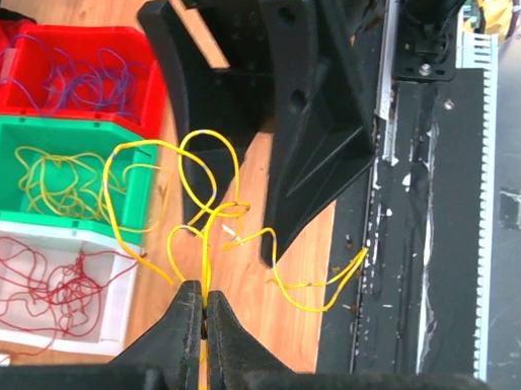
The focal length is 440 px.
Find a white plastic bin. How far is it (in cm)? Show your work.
Pixel: (95, 338)
Edge pixels: (30, 344), (49, 227)
Apparent size = sqrt((49 - 30)^2 + (344 - 227)^2) = 119 px
Real size: about 11.8 cm
Depth = focal length * real size / apparent size = 440 * 11.8 / 119 = 43.6 cm
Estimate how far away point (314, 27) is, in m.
0.161
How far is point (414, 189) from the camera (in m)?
0.492
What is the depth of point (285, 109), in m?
0.183
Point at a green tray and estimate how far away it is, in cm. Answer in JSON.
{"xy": [65, 137], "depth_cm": 49.8}
